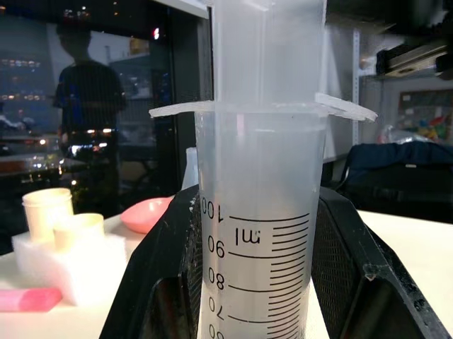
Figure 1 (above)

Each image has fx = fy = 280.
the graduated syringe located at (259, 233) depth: 2.8 inches
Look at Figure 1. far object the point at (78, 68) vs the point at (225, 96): the point at (78, 68)
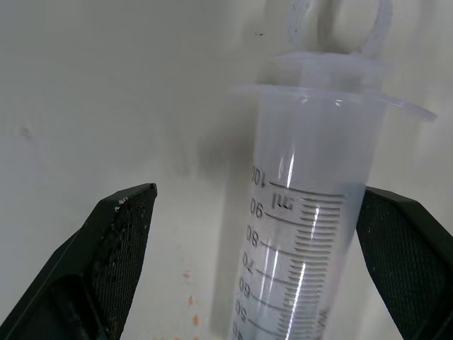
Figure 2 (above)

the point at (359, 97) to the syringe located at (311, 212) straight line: 1.4 inches
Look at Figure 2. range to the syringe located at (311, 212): 3.2 inches
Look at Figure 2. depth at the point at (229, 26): 4.1 inches
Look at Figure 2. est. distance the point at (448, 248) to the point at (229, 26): 3.8 inches
